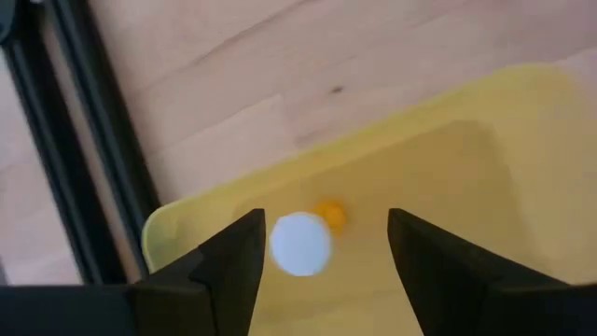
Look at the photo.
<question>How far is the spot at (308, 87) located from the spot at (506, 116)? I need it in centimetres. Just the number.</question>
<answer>11.0</answer>
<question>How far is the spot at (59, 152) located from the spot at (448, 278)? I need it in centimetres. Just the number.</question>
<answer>26.3</answer>
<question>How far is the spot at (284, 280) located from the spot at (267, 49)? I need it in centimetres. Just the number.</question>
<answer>15.0</answer>
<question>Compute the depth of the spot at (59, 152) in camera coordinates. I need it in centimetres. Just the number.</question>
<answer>22.0</answer>
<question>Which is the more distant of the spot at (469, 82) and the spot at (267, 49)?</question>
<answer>spot at (267, 49)</answer>
